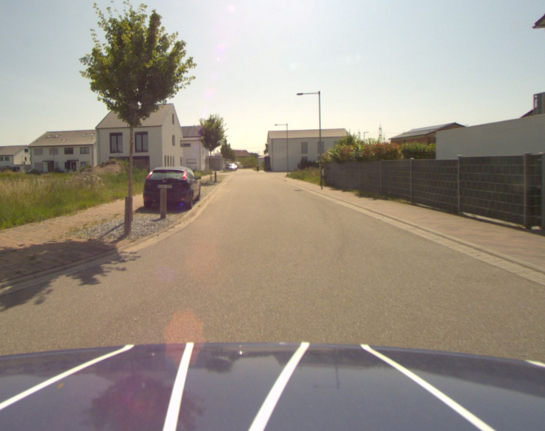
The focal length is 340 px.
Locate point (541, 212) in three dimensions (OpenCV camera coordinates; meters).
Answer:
(4.93, -0.15, 8.02)

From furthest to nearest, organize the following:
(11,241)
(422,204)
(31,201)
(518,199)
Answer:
(422,204)
(31,201)
(518,199)
(11,241)

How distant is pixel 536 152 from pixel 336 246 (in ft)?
20.1

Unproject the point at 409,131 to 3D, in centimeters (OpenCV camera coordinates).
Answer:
(2691, -1763, 7773)

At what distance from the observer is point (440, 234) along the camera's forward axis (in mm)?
8253

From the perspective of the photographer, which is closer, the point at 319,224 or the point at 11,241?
the point at 11,241

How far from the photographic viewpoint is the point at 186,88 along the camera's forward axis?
838 cm

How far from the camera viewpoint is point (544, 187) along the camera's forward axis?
8020 millimetres

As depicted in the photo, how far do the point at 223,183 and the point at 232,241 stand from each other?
791 inches

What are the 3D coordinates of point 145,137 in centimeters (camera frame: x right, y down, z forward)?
(-1593, -964, 3952)

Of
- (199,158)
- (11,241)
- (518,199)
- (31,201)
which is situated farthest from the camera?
(199,158)

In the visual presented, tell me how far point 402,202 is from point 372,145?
5.14m

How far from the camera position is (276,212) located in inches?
471

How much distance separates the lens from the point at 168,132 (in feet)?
127

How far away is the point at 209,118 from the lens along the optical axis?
89.5 ft

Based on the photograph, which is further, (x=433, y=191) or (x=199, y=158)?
(x=199, y=158)

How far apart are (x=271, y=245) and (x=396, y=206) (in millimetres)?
7066

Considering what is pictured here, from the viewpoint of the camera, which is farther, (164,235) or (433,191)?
(433,191)

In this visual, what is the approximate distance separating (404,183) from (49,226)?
11598mm

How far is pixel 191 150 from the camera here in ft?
200

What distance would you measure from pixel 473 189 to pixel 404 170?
369 centimetres

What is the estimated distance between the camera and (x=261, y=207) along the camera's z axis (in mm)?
13314

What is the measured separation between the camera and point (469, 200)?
9767 millimetres
